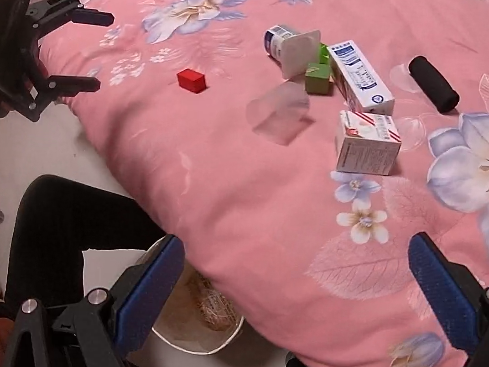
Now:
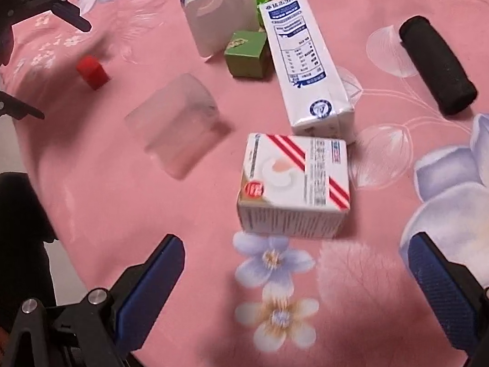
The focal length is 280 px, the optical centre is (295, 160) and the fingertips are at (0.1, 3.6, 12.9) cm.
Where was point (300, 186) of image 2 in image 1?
[375, 132]
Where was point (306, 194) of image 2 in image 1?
[379, 135]
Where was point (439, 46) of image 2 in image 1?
[434, 73]
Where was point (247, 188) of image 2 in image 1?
[348, 131]
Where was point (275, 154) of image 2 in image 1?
[358, 119]
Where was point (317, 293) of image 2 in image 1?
[385, 206]
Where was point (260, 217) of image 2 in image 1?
[353, 152]
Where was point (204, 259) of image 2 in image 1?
[312, 187]
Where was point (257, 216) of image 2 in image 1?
[352, 151]
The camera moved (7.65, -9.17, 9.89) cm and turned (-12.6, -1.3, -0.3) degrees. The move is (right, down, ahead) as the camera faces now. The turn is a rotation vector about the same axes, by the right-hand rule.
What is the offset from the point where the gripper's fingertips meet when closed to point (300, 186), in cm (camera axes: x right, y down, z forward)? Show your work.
Same point in image 1: (375, 132)
Lens distortion: small
Corrected for the turn = (375, 132) rotated by (12.6, 1.3, 0.3) degrees = (386, 67)
Shift in y = 67 - 186 = -119 px
Pixels from centre = 67 - 160 = -93 px
Depth = (focal length × move down - pixels from centre × move ahead) / shift = (280 × (-9.17) - (-93) × 9.89) / (-119) = (-2567.6 - (-919.77)) / (-119) = -1647.83 / (-119) = 13.8 cm
Right of the camera = (x - centre x) × depth / focal length = (300 - 295) × 13.8 / 280 = 0.2 cm
Down from the camera = (y - centre y) × depth / focal length = (186 - 160) × 13.8 / 280 = 1.3 cm
From the fingertips = (right, down, depth) - fingertips = (0.2, 1.3, 13.8) - (0.1, 3.6, 12.9) = (0.1, -2.3, 0.9) cm
Between the fingers? no
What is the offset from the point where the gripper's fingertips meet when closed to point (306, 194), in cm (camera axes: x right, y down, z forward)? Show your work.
Same point in image 1: (379, 135)
Lens distortion: small
Corrected for the turn = (379, 135) rotated by (12.6, 1.3, 0.3) degrees = (390, 71)
Shift in y = 71 - 194 = -123 px
Pixels from centre = 71 - 160 = -89 px
Depth = (focal length × move down - pixels from centre × move ahead) / shift = (280 × (-9.17) - (-89) × 9.89) / (-123) = (-2567.6 - (-880.21)) / (-123) = -1687.39 / (-123) = 13.7 cm
Right of the camera = (x - centre x) × depth / focal length = (306 - 295) × 13.7 / 280 = 0.5 cm
Down from the camera = (y - centre y) × depth / focal length = (194 - 160) × 13.7 / 280 = 1.7 cm
From the fingertips = (right, down, depth) - fingertips = (0.5, 1.7, 13.7) - (0.1, 3.6, 12.9) = (0.4, -1.9, 0.8) cm
Between the fingers? maybe
